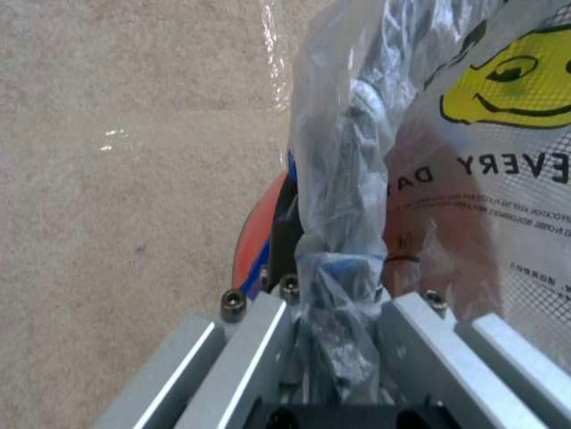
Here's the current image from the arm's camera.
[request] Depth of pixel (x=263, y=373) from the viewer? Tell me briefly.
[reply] 7.5 cm from the camera.
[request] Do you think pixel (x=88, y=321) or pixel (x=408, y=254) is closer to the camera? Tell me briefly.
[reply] pixel (x=408, y=254)
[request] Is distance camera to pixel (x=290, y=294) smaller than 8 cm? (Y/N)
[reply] N.
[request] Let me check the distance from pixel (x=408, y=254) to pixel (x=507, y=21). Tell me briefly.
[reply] roughly 14.8 cm
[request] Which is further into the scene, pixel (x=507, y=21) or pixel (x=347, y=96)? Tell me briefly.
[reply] pixel (x=507, y=21)
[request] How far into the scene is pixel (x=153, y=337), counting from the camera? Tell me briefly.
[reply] About 36.1 cm.
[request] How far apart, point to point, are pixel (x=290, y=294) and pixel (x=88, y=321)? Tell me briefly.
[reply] I get 34.8 cm.
